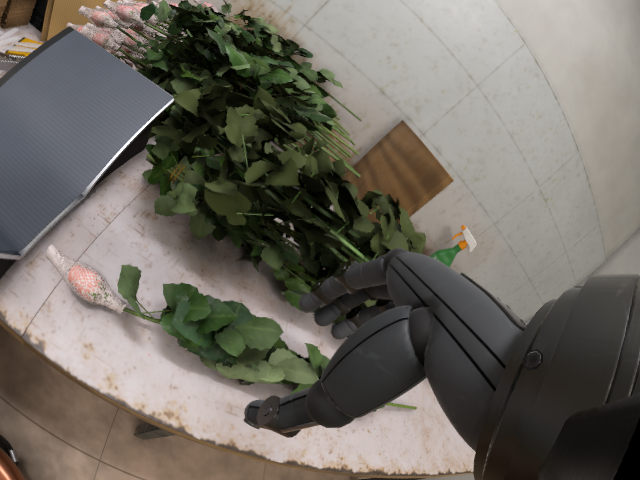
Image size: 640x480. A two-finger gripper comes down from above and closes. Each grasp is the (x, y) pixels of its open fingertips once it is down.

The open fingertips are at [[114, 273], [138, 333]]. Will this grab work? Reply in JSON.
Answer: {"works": true}

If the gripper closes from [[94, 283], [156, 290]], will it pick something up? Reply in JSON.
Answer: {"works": false, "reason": "blocked"}

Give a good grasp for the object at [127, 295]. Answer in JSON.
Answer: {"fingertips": [[103, 298], [146, 302]]}

